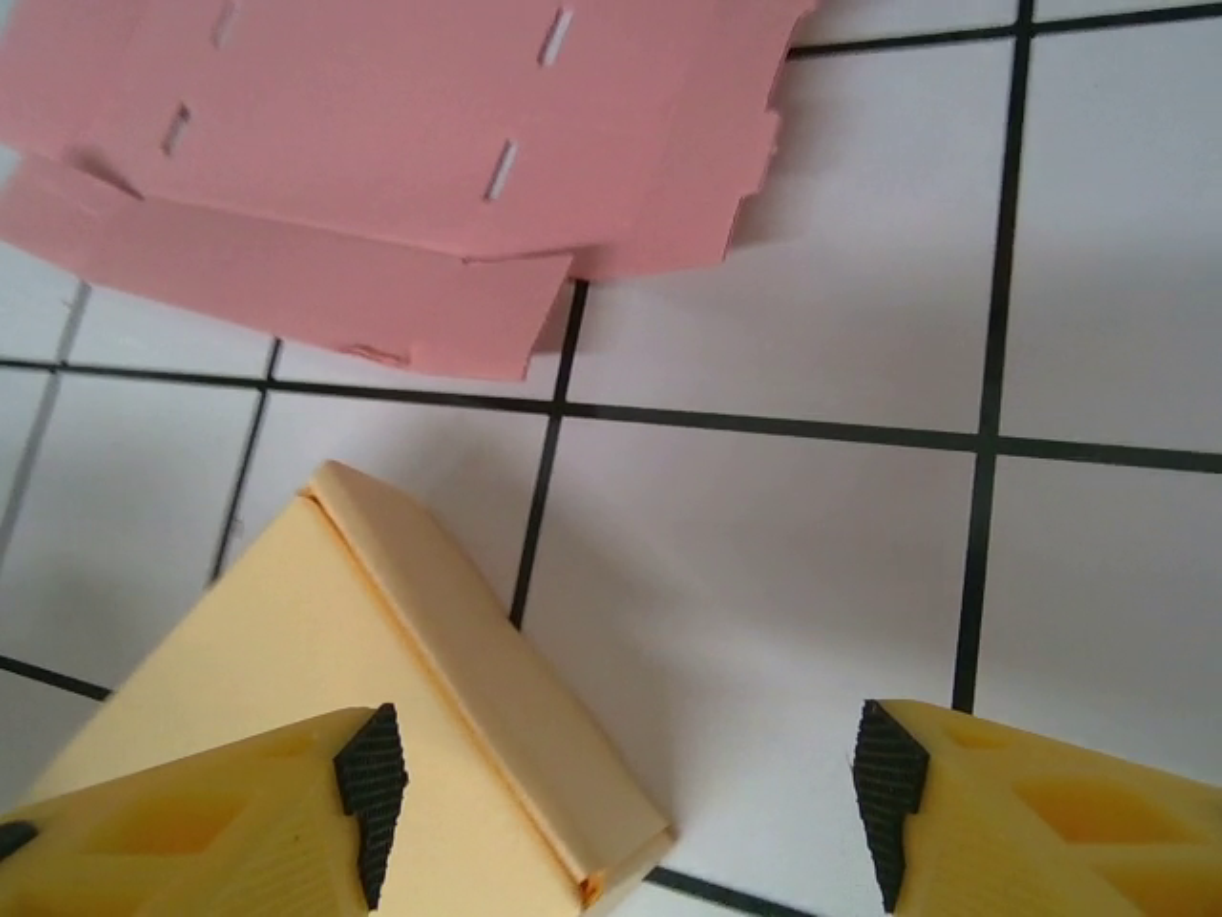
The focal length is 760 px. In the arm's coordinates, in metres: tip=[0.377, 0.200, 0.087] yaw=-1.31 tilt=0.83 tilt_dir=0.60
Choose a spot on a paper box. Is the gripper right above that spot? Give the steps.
Paper box: pixel (354, 606)
Where the gripper would land: (746, 725)
Error right in the picture ≈ -0.069 m
Error up in the picture ≈ 0.025 m
Picture right, in the arm's axes = (cos(yaw), sin(yaw)) = (cos(-1.31), sin(-1.31)) = (0.258, -0.966)
Picture up, in the arm's axes = (-sin(yaw), cos(yaw)) = (0.966, 0.258)
Move = error right * picture right + error up * picture up = -0.069 * (0.258, -0.966) + 0.025 * (0.966, 0.258) = (0.006, 0.073) m
Goal = tip + move = (0.377, 0.200) + (0.006, 0.073) = (0.383, 0.273) m
Distance to move = sqrt(0.006^2 + 0.073^2) = 0.073 m
Lined up (within 0.02 m)? 0.073 >= 0.02, so no
